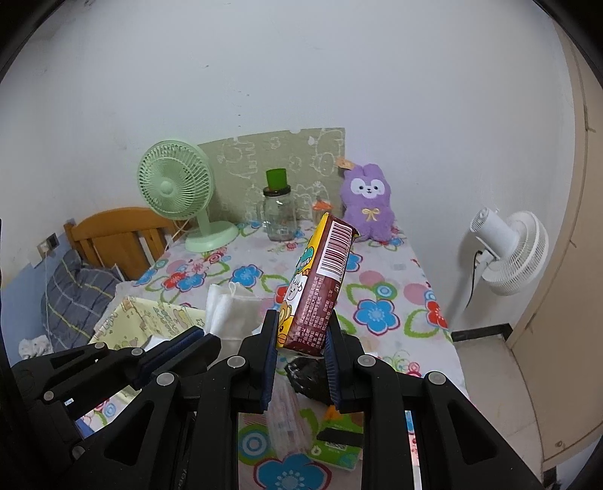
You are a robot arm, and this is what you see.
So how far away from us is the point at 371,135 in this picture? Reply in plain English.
The point at 371,135 has a depth from the camera of 565 mm.

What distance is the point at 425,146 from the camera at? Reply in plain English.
Seen from the camera, the point at 425,146 lies at a depth of 551 mm.

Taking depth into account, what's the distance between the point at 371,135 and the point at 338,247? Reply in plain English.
The point at 371,135 and the point at 338,247 are 593 mm apart.

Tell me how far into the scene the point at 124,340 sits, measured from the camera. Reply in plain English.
The camera is separated from the point at 124,340 by 283 mm.

